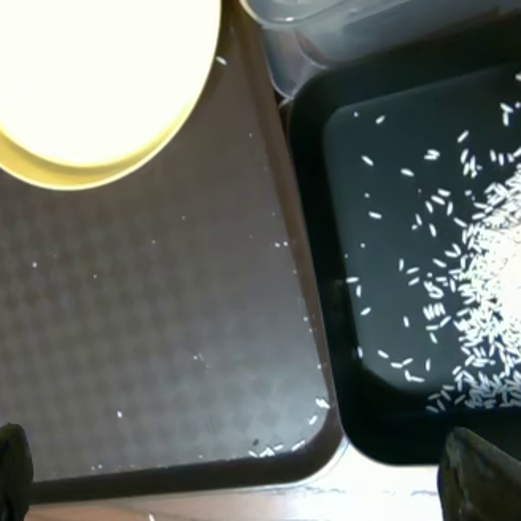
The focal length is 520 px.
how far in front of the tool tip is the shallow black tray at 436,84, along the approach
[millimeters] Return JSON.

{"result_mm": 195}

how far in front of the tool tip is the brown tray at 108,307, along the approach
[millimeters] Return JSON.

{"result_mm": 218}

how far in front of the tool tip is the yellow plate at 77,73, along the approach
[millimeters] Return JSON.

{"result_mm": 261}

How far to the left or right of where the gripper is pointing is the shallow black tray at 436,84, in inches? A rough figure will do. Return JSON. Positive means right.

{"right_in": 4}

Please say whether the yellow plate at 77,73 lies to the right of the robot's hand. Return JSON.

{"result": false}

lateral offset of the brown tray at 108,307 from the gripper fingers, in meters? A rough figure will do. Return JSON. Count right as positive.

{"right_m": -0.08}

